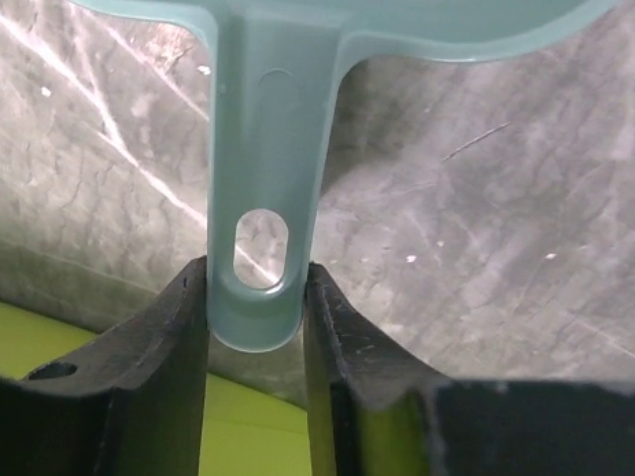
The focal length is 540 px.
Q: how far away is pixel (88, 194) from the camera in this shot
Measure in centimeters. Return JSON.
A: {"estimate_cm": 17.4}
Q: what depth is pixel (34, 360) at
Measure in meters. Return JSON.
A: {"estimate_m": 0.184}
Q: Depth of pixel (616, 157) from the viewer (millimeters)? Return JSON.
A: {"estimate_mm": 156}
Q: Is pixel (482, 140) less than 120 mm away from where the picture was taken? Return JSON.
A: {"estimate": false}
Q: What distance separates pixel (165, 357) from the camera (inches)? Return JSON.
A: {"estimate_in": 3.2}
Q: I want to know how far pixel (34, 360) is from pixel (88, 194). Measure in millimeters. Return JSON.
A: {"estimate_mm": 63}
